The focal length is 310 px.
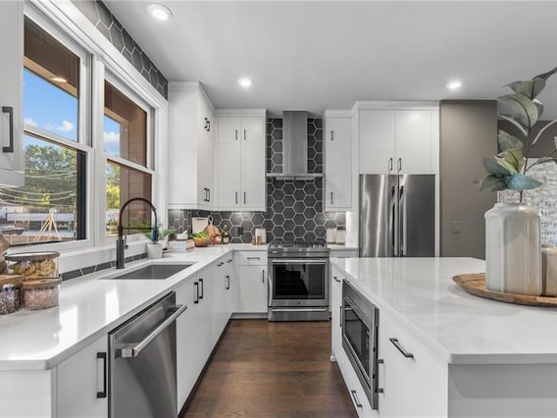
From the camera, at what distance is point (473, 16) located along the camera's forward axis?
6.82ft

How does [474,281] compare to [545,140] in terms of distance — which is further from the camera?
[545,140]

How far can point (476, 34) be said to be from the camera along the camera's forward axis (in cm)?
230

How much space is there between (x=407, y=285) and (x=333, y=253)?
234cm

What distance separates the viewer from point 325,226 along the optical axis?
442cm

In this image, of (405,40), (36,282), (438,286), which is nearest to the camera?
(36,282)

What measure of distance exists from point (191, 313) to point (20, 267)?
3.41 ft

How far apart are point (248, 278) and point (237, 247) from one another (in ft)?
1.29

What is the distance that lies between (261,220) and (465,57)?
9.76 ft

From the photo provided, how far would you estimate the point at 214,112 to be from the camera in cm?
408

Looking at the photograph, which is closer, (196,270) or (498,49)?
(196,270)

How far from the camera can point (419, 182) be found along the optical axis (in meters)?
3.68

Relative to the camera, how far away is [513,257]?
109 centimetres

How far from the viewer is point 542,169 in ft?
14.5

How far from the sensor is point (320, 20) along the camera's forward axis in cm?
215

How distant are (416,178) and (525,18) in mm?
1852

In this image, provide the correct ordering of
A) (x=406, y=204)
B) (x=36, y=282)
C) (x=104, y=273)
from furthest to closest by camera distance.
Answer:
(x=406, y=204), (x=104, y=273), (x=36, y=282)

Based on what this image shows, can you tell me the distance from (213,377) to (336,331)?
1024 mm

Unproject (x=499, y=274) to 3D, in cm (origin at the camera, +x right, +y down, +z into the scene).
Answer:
(83, 24, 113)

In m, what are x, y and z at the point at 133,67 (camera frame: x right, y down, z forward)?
(-1.16, -1.14, 2.52)

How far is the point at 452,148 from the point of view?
3.67 m

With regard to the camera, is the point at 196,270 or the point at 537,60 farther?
the point at 537,60

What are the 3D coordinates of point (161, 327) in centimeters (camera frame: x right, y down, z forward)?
(-53, 54, 142)
